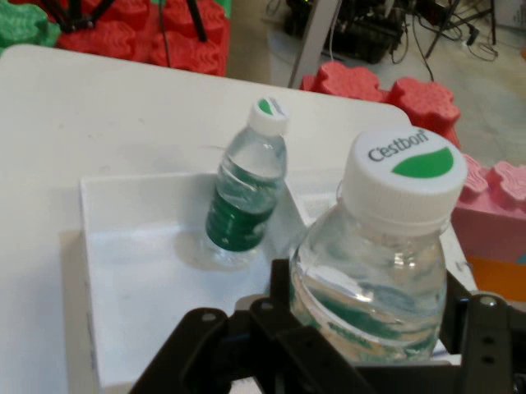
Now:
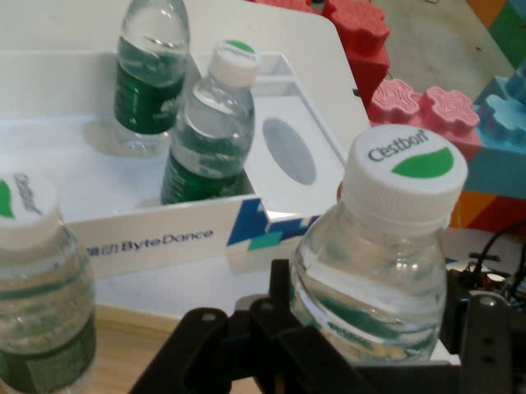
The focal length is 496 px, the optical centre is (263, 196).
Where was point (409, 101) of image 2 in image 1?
[477, 178]
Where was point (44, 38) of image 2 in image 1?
[136, 143]
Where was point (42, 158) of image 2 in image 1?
[137, 274]
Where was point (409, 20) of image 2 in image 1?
[466, 78]
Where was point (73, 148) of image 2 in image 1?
[165, 262]
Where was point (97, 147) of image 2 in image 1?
[187, 260]
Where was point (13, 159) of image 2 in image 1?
[111, 276]
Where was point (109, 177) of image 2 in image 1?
[199, 293]
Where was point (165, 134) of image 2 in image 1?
[253, 251]
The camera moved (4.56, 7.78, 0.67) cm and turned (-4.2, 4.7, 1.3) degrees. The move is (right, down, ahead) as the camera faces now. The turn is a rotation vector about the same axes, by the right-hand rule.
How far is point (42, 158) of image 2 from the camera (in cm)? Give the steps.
Same point in image 1: (137, 274)
Lens distortion: small
Without the rotation = (137, 274) rotated by (4.2, -4.7, -1.3) degrees = (95, 242)
Parallax in y = 242 - 158 = 84 px
Pixels from centre = 242 - 196 = 46 px
Depth = (focal length × move down - pixels from centre × move ahead) / parallax = (496 × 7.78 - 46 × 0.67) / 84 = (3858.88 - 30.82) / 84 = 3828.06 / 84 = 45.6 cm
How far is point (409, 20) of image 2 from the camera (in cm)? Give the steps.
Same point in image 1: (466, 78)
Lens distortion: small
Without the rotation = (466, 78) rotated by (4.2, -4.7, -1.3) degrees = (420, 39)
Parallax in y = 39 - 20 = 19 px
Pixels from centre = 39 - 196 = -157 px
Depth = (focal length × move down - pixels from centre × move ahead) / parallax = (496 × 7.78 - (-157) × 0.67) / 19 = (3858.88 - (-105.19)) / 19 = 3964.07 / 19 = 208.6 cm
